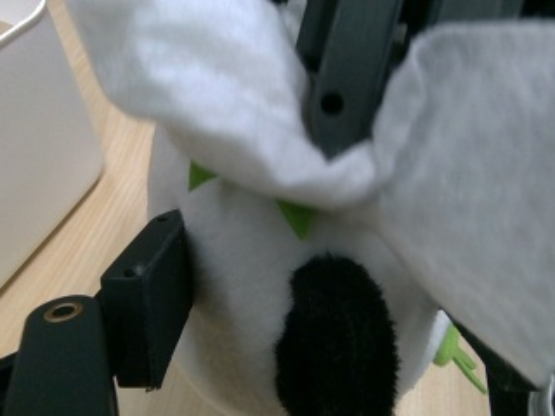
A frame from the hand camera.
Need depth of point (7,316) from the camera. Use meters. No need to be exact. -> About 0.26 meters from the camera.
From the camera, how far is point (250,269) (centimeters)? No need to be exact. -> Roughly 9 centimeters.
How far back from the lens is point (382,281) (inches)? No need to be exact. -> That's 3 inches.
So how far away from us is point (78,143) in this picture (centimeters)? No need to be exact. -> The depth is 28 centimeters.
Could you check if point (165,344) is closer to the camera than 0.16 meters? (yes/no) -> Yes
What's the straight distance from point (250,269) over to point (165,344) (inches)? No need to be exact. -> Looks like 1 inch.
